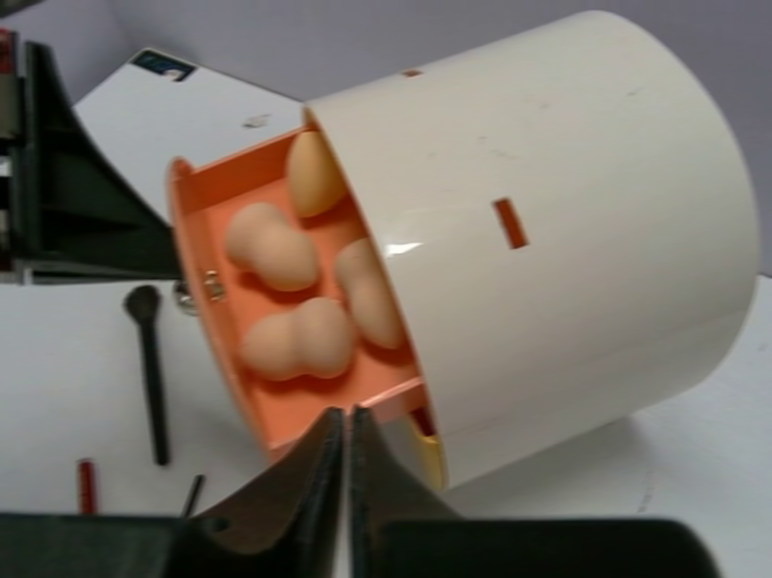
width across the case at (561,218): 6.6in
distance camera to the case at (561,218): 9.6in
